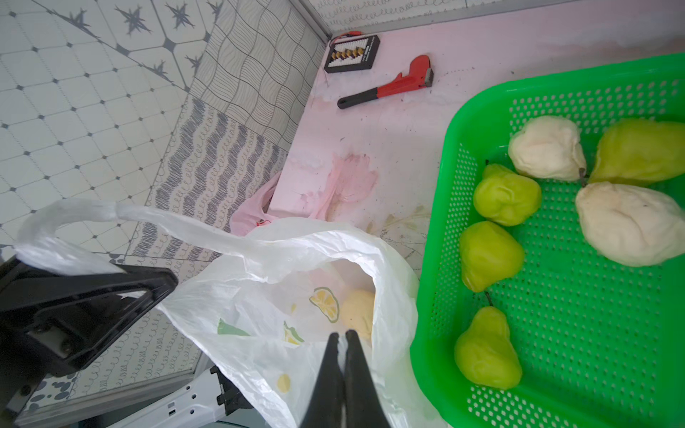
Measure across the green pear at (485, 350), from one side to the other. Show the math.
Real size ≈ 6.8 cm
Opposite edges: (455, 360), (511, 343)
Size in the image = √((511 - 455)² + (360 - 343)²) = 59 px
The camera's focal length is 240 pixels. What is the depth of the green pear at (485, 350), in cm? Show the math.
Depth = focal length × real size / size in the image = 240 × 6.8 / 59 = 27.7 cm
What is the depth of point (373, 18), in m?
0.59
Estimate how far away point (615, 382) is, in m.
0.26
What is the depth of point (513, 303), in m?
0.32
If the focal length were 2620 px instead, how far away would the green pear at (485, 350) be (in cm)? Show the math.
Depth = focal length × real size / size in the image = 2620 × 6.8 / 59 = 302.0 cm
